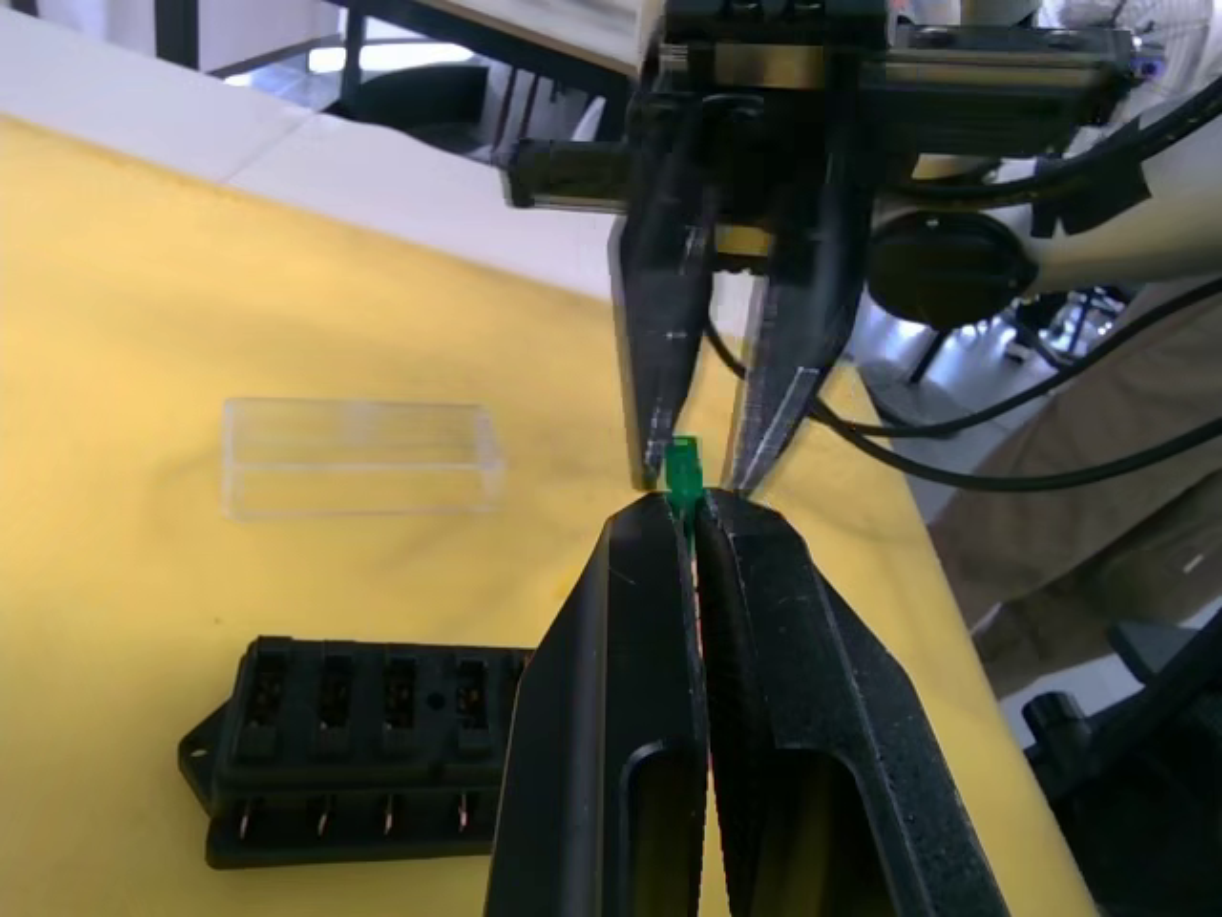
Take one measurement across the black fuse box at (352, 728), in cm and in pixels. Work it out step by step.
Real size ≈ 4.6 cm
Endpoints: (346, 861), (357, 643)
Apparent size = √((357 − 346)² + (861 − 643)²) = 218 px
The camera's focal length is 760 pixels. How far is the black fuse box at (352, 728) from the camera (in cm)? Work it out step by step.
Depth = focal length × real size / apparent size = 760 × 4.6 / 218 = 16.0 cm
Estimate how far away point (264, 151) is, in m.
0.476
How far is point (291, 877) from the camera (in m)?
0.160
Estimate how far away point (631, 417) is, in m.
0.116
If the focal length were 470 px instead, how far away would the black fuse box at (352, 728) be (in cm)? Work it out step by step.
Depth = focal length × real size / apparent size = 470 × 4.6 / 218 = 9.9 cm
